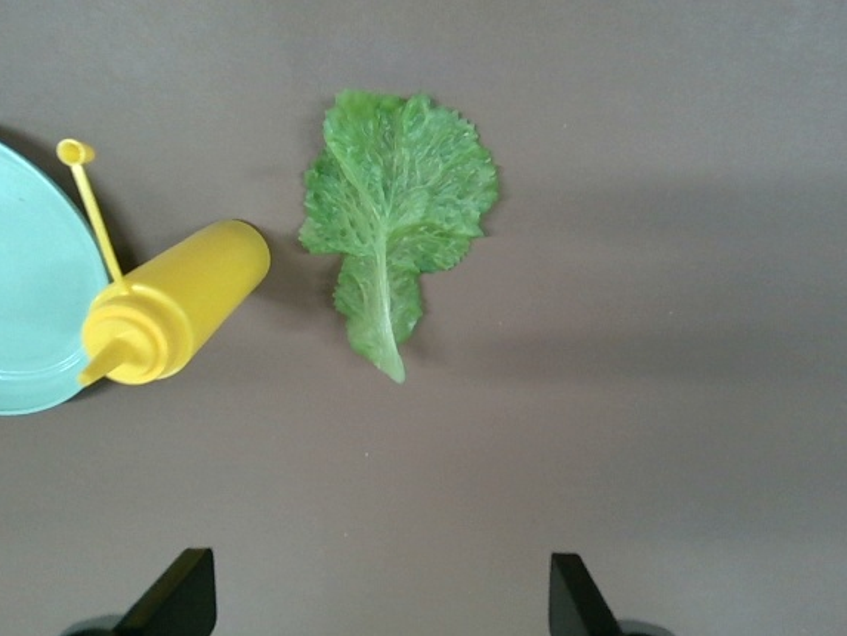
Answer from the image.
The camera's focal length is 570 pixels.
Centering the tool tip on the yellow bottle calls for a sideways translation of 10.4cm left.
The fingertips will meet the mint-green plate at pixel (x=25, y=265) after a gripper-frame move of 25.4cm left, 9.6cm up and 23.0cm forward.
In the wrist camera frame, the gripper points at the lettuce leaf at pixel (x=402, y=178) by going up.
